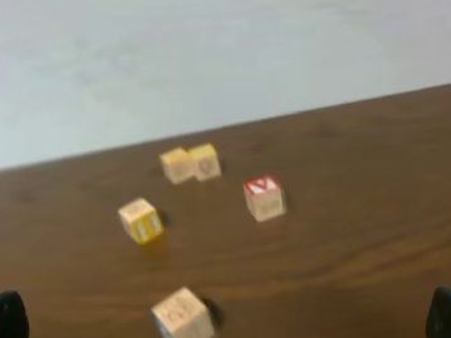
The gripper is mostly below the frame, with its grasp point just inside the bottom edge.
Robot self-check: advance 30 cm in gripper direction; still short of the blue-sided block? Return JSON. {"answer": false}
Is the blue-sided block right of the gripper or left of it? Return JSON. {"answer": "left"}
